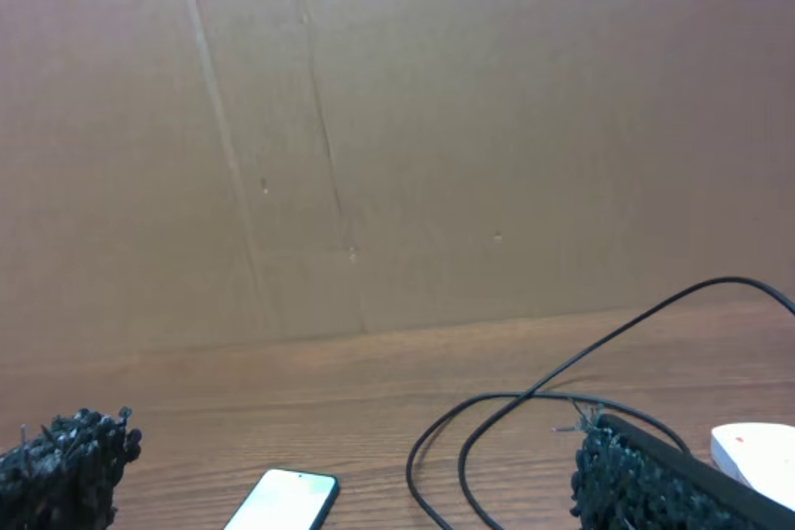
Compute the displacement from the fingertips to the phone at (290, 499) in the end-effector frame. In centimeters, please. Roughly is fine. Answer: 6 centimetres to the left; 27 centimetres down; 21 centimetres forward
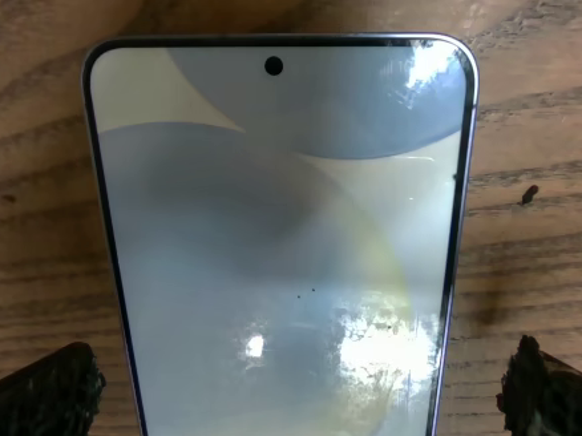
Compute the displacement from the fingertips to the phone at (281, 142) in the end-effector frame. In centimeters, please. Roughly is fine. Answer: 0 centimetres to the left; 5 centimetres up; 1 centimetre forward
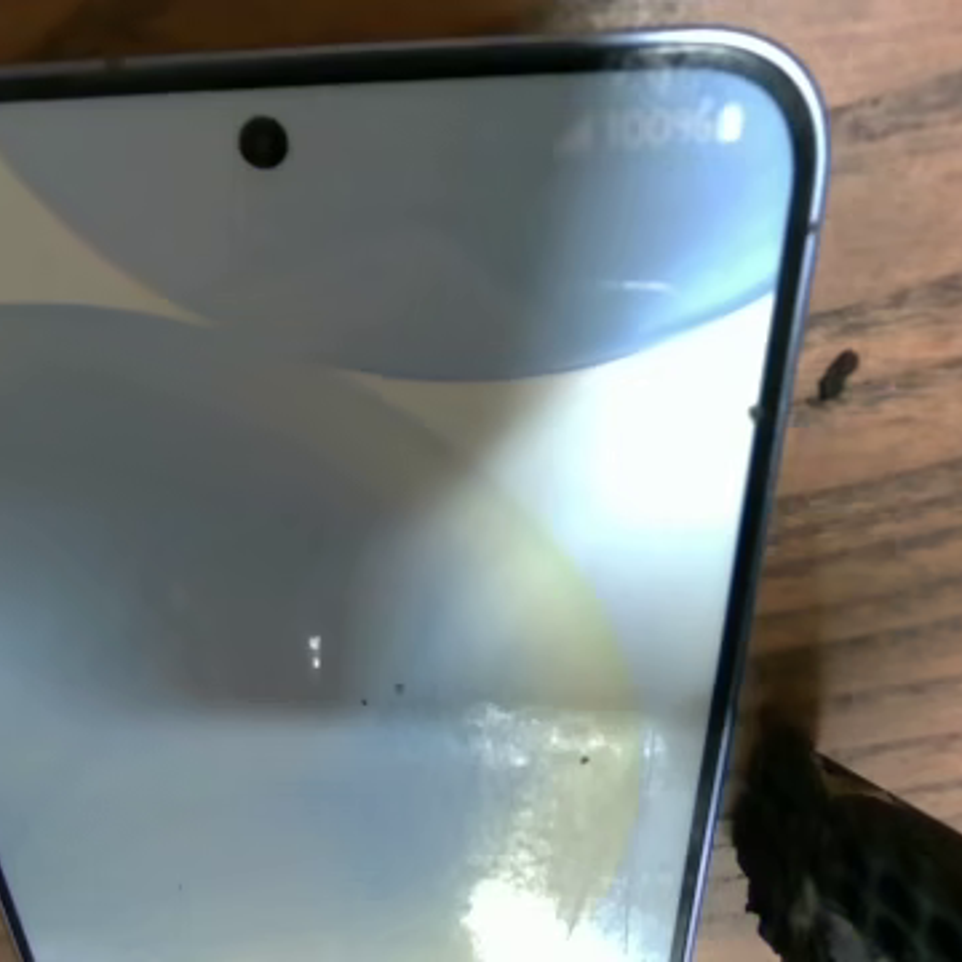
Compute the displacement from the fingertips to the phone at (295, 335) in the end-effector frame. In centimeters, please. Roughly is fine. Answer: 1 centimetre to the left; 5 centimetres up; 0 centimetres back
